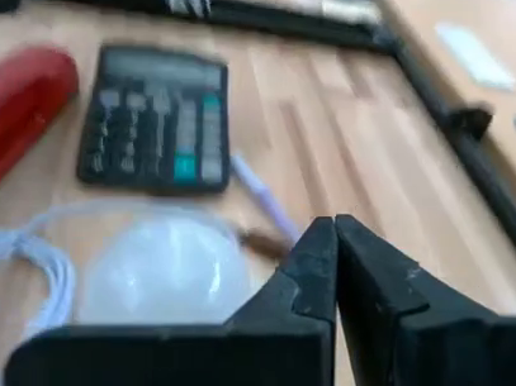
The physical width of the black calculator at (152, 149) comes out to 0.118 metres.
